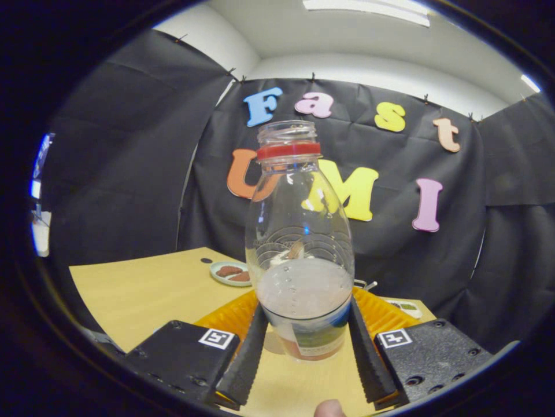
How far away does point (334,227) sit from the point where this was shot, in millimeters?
89 millimeters
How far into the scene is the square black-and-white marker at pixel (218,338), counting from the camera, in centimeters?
6.6 centimeters
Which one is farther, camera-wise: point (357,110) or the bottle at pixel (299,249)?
point (357,110)
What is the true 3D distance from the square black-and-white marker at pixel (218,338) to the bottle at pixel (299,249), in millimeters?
66 millimeters
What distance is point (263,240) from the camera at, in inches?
3.6 inches
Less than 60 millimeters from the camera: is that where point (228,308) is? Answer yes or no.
no
